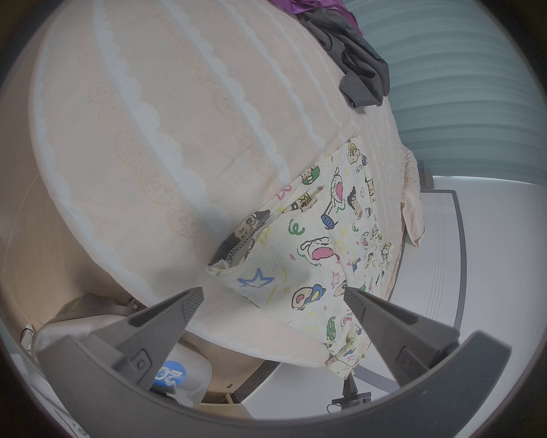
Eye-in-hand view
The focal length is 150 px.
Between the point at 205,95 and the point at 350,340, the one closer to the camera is the point at 205,95.
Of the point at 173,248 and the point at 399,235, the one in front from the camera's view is the point at 173,248.
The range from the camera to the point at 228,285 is nine centimetres.
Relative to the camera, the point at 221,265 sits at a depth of nine centimetres.
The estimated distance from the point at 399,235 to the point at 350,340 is sixty-nine centimetres.
